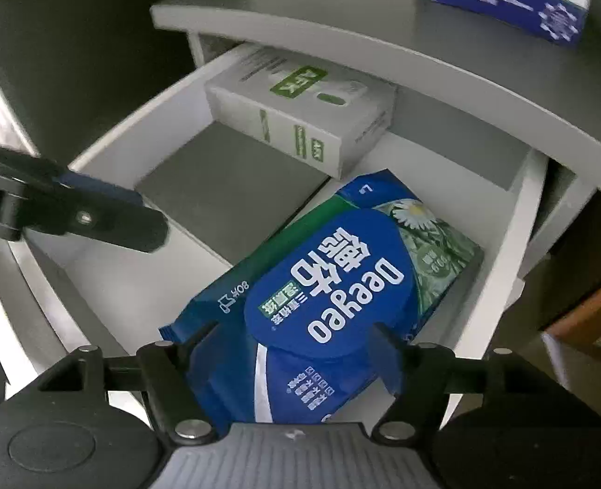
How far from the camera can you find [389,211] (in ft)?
0.77

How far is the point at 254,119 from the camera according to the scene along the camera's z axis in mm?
310

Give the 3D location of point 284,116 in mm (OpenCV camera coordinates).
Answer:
(-13, -108, 282)

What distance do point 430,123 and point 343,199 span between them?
0.14 meters

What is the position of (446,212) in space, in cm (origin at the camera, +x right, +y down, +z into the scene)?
(13.0, -2.9, 29.0)

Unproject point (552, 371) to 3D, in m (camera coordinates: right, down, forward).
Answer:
(0.580, 0.289, 0.602)

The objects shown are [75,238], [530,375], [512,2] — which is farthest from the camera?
[75,238]

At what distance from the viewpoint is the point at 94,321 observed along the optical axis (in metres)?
0.23

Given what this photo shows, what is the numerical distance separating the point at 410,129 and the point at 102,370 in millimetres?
333

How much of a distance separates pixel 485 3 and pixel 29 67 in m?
0.49

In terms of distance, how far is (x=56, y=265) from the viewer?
0.850 ft

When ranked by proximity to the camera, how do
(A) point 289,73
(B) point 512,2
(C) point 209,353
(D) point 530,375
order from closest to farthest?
(D) point 530,375, (C) point 209,353, (B) point 512,2, (A) point 289,73

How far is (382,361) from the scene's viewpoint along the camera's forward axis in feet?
0.37

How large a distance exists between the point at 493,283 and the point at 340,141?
15.6cm

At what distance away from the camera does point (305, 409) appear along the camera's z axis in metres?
0.18

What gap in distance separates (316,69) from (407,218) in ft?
0.61

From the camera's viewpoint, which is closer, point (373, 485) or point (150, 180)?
point (373, 485)

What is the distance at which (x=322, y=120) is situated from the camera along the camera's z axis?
0.895 ft

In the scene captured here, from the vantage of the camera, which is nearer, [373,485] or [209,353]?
[373,485]

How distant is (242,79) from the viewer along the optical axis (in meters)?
0.32

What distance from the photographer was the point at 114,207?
4.73 inches

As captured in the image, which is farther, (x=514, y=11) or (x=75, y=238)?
(x=75, y=238)

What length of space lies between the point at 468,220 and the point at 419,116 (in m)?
0.11
